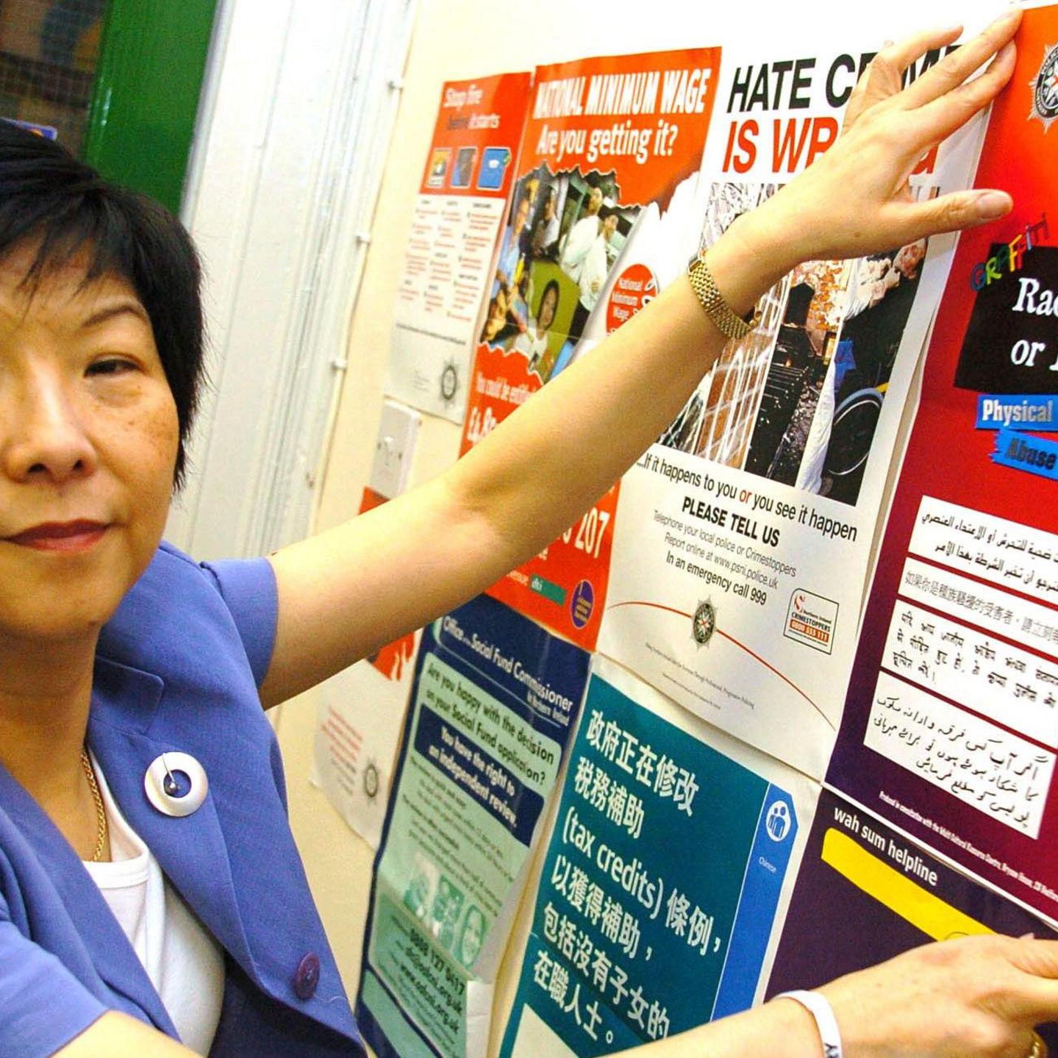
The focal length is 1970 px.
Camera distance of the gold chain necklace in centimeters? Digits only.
101.7
